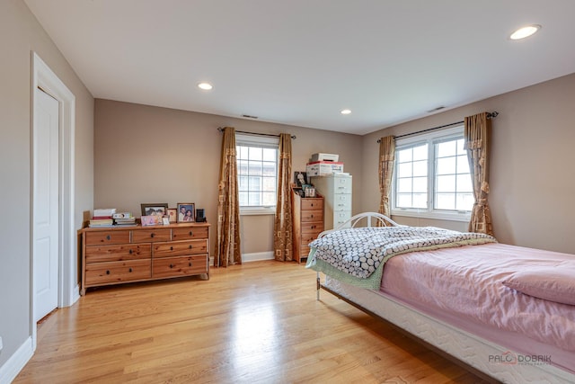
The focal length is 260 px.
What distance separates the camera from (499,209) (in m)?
3.33

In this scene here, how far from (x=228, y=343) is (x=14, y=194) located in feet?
5.80

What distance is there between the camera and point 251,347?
202cm

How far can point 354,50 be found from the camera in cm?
235

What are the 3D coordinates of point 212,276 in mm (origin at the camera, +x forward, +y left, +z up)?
(3748, 1063, -1196)

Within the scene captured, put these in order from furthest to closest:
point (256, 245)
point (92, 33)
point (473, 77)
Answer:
point (256, 245) → point (473, 77) → point (92, 33)

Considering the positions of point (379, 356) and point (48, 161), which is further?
point (48, 161)

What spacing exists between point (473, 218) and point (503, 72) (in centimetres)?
178

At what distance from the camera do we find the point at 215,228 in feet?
14.1

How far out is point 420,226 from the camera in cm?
431

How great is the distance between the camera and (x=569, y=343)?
1.13m

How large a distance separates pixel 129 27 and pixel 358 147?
4.47m

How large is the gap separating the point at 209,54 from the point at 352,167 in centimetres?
378

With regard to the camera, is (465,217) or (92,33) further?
(465,217)

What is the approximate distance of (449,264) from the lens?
175 centimetres

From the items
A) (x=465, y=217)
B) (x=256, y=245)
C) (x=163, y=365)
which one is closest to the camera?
(x=163, y=365)

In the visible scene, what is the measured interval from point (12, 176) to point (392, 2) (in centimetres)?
267

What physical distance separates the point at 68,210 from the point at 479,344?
11.8 ft

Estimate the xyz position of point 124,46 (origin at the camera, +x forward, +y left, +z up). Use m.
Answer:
(2.32, 1.43, 1.28)

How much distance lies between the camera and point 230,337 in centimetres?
216

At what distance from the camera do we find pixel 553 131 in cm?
288

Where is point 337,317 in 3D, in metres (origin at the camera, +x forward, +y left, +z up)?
(2.52, -0.47, -1.20)
